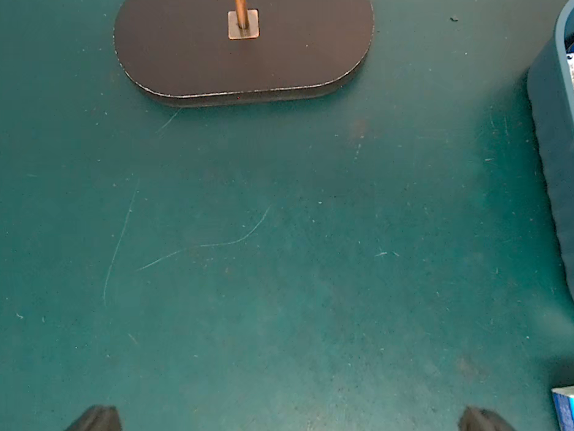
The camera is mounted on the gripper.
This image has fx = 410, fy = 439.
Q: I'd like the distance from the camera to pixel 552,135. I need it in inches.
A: 11.6
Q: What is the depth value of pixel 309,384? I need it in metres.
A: 0.293
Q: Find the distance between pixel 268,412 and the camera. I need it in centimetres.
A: 29.0
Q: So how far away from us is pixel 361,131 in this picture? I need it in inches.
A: 13.0
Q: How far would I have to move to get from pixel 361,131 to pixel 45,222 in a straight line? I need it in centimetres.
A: 25.7
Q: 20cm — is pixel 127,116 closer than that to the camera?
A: no
